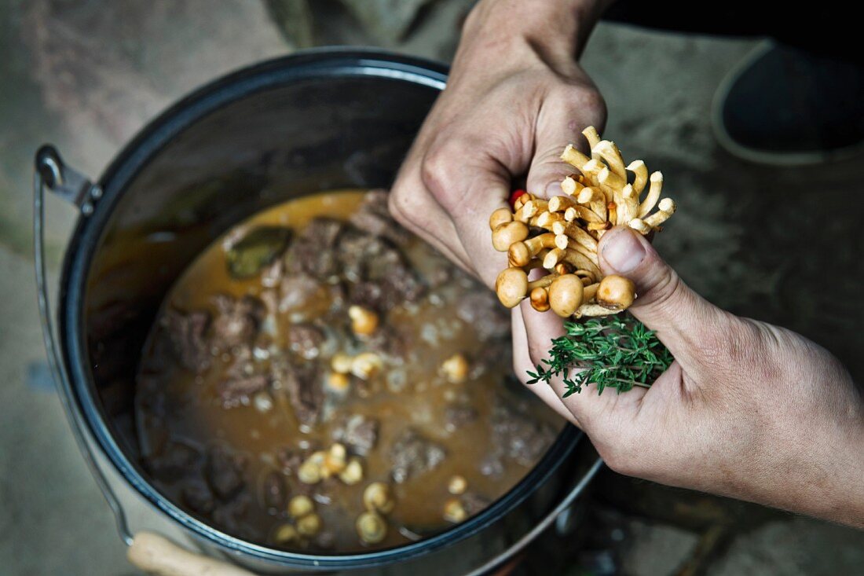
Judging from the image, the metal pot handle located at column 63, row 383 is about 29.3 cm long.
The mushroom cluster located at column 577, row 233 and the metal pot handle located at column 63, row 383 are 28.2 cm apart.
